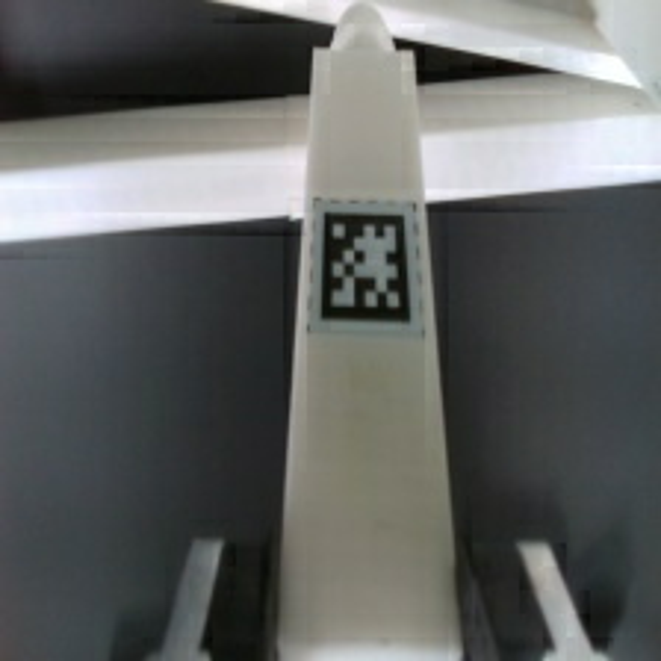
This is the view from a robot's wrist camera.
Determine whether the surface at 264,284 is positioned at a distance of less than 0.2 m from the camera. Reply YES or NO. NO.
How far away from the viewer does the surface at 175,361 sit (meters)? 0.290 m.
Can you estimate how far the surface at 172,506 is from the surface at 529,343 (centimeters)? 25.5 cm.
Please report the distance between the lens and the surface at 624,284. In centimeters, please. 28.7 cm.
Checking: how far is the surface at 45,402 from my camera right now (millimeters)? 296 mm.
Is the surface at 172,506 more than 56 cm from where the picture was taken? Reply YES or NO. NO.
